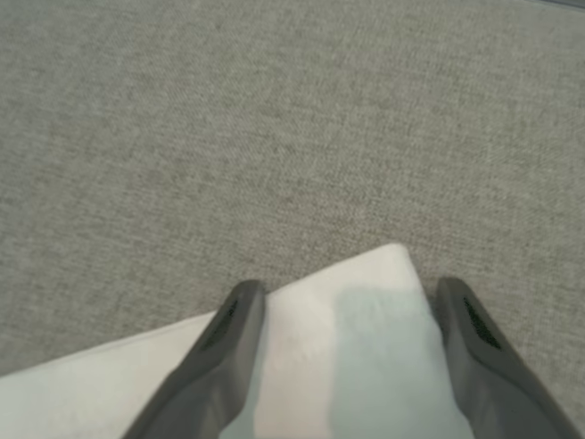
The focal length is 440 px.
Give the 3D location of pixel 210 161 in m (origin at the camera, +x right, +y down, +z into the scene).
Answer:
(-0.024, -0.017, 0.133)

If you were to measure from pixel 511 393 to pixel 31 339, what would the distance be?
12.3cm

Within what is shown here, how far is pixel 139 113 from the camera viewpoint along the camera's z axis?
5.69 inches

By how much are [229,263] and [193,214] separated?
19 millimetres

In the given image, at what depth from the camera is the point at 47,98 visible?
15.3cm

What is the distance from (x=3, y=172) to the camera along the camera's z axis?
0.15m

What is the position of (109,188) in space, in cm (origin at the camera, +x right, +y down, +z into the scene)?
(-5.5, -0.9, 14.0)

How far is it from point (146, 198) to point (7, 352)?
57mm

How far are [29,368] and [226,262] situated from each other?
61 millimetres

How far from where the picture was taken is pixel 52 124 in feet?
0.50

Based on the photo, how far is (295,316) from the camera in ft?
0.37

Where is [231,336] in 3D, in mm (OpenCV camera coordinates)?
(-12, 24, 90)

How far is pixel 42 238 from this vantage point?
0.450ft

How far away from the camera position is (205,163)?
0.438 feet

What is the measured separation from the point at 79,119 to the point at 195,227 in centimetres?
5.8

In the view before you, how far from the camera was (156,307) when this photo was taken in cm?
12.2

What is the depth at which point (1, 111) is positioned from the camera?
15.4cm
